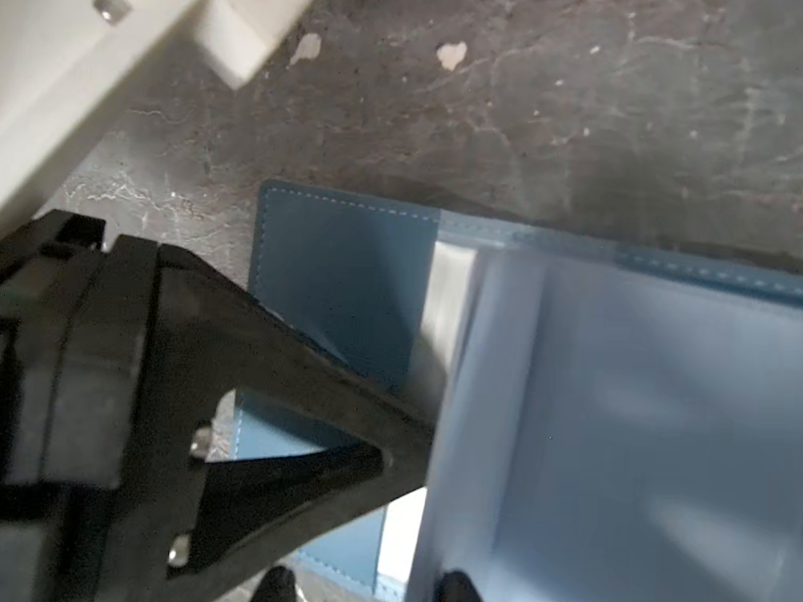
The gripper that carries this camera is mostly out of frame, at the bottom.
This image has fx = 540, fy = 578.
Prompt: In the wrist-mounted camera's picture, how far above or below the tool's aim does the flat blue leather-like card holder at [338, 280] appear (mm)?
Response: up 20

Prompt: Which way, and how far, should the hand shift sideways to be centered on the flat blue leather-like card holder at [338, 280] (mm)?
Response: left 6

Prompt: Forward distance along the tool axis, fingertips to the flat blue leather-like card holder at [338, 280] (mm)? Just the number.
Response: 77

